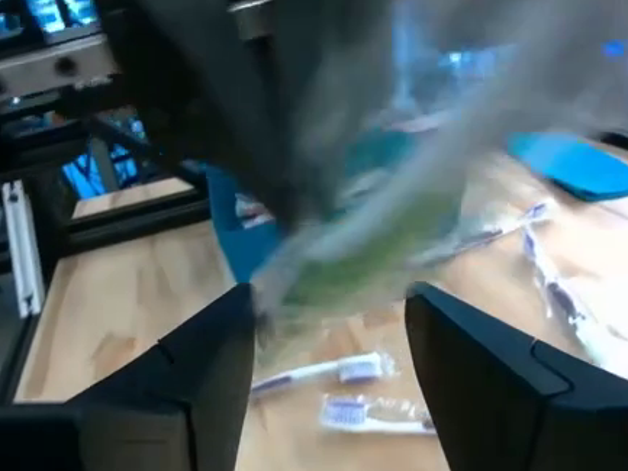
Q1. Shift needed to aim at the toothbrush at <358, 368>, excluding any forward motion, in mm? Number only. Count right and up as positive.
A1. [34, -159]

Q2. Robot, how far forward along the gripper's pointing direction is the toothbrush at <358, 368> from your fingertips, in mm? Number only.
A2. 186

